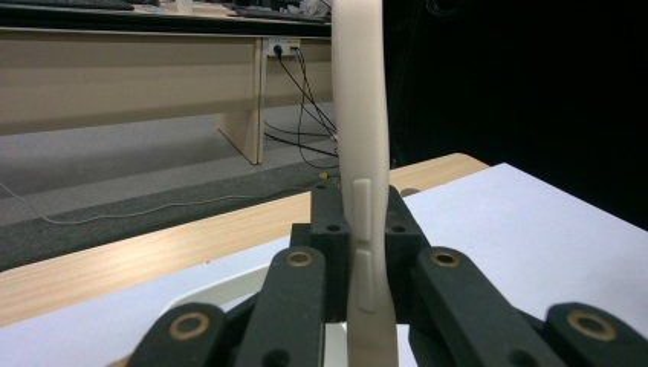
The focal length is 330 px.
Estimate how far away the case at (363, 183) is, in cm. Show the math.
True size ≈ 1.1 cm
Endpoints: (342, 184), (388, 182)
Size in the image = sqrt((388 - 342)^2 + (184 - 182)^2) = 46 px
Depth = focal length * true size / size in the image = 330 * 1.1 / 46 = 7.9 cm
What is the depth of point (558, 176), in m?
1.050
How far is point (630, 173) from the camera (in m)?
0.902
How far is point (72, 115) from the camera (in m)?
1.242
